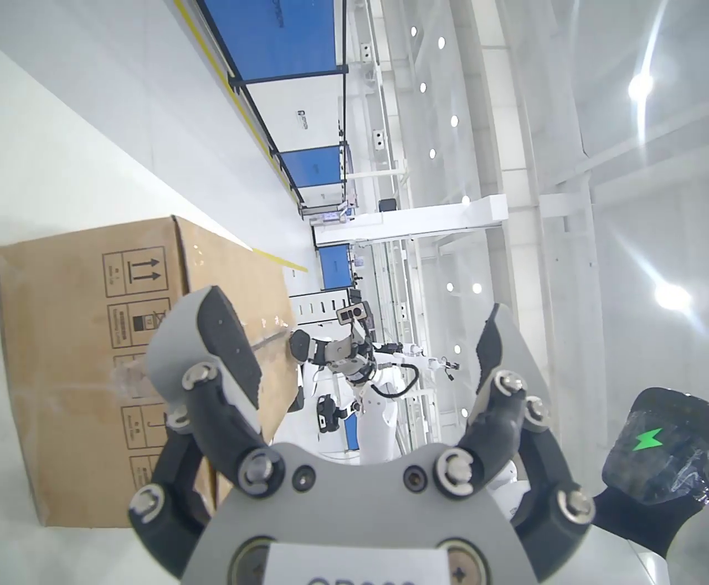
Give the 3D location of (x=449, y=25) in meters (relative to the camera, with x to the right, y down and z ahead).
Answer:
(1.749, -5.393, 4.974)

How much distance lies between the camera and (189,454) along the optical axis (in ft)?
0.231

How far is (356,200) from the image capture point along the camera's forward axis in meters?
6.730

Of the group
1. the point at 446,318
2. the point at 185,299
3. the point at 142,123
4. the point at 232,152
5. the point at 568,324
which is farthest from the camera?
the point at 446,318

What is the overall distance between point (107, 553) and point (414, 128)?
7.615 metres

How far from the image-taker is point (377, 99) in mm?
5970

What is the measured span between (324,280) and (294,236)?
7.533ft

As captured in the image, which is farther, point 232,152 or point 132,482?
point 232,152

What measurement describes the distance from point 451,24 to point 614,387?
737.9cm

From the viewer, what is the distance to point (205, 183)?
5.864 ft

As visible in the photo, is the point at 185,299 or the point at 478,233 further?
the point at 478,233

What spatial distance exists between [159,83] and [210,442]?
2.047 m

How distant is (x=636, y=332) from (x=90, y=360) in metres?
5.646

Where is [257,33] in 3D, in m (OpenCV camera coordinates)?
(-0.849, -2.098, 2.010)

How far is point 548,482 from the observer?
0.208ft

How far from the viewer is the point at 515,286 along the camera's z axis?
5.261m

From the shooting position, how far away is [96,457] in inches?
6.27

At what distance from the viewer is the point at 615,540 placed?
34.6cm

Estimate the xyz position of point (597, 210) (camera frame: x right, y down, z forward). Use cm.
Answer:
(389.1, -136.0, 416.4)

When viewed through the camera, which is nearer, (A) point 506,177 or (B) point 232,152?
(B) point 232,152

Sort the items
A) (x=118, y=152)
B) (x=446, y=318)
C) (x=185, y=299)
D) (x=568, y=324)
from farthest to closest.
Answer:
(x=446, y=318), (x=568, y=324), (x=118, y=152), (x=185, y=299)

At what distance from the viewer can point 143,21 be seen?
1213 millimetres

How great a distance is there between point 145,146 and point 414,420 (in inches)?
289.23
